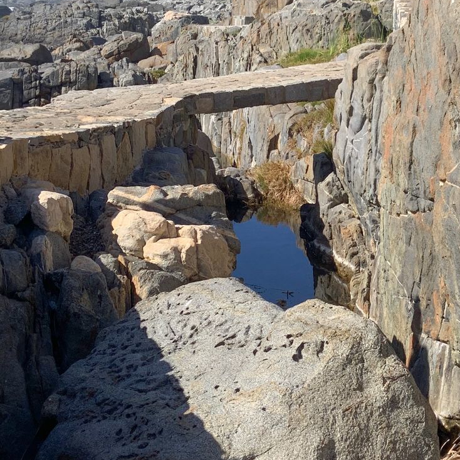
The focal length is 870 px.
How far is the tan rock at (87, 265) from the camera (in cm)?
643.8
